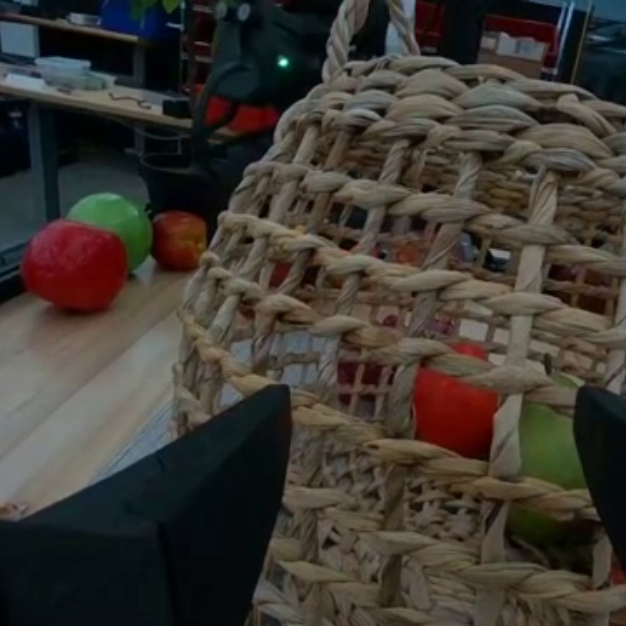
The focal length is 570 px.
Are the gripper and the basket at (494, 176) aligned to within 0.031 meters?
no
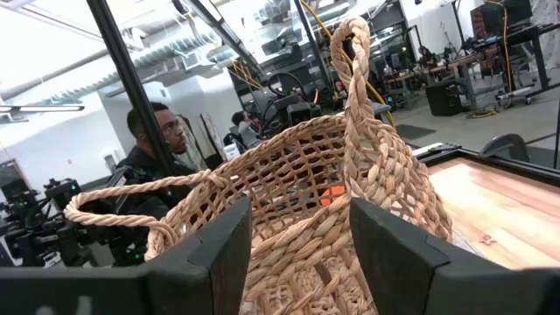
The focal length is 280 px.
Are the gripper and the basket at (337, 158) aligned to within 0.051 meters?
no
